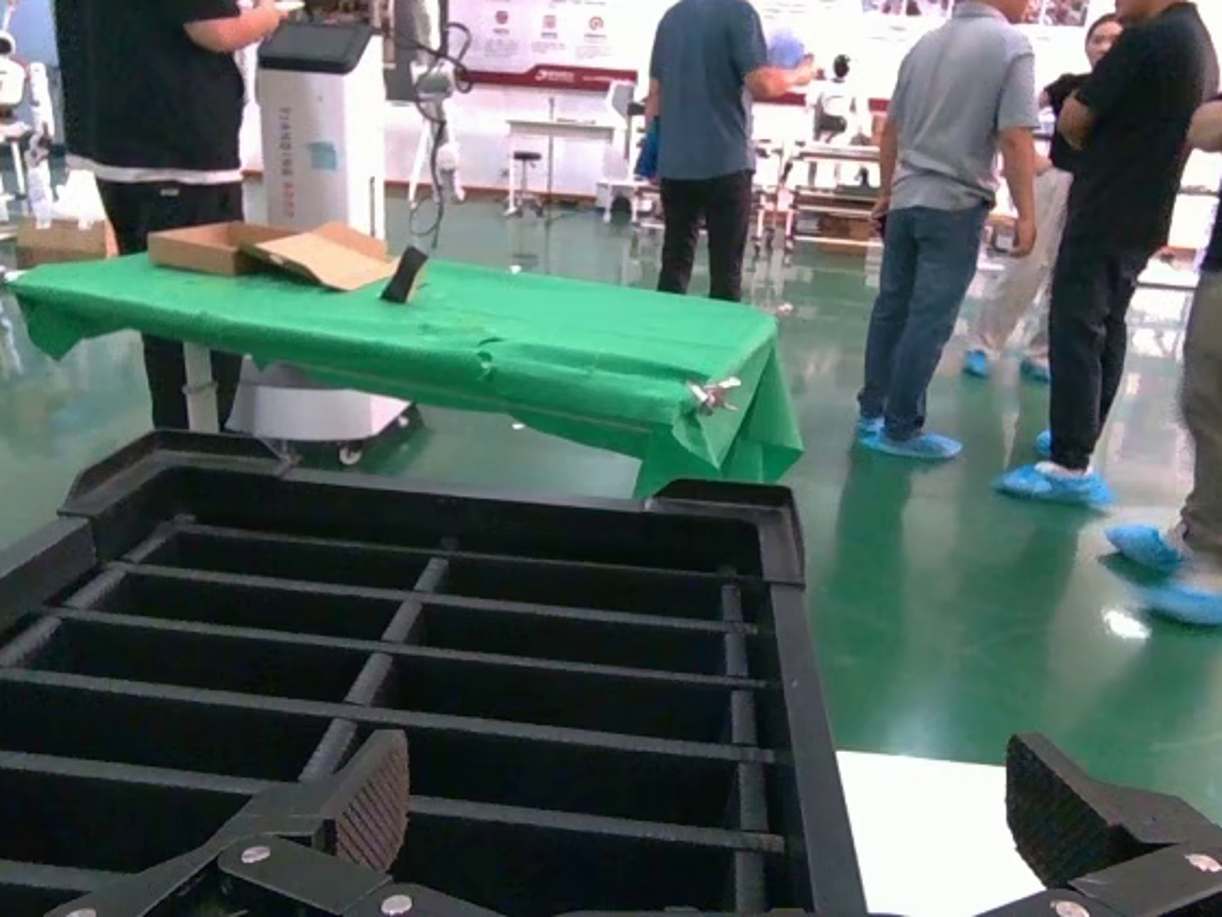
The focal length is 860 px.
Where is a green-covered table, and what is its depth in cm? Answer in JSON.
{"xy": [441, 340], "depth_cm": 120.5}
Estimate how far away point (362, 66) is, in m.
2.30
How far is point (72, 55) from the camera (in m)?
1.79
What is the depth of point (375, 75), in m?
2.40
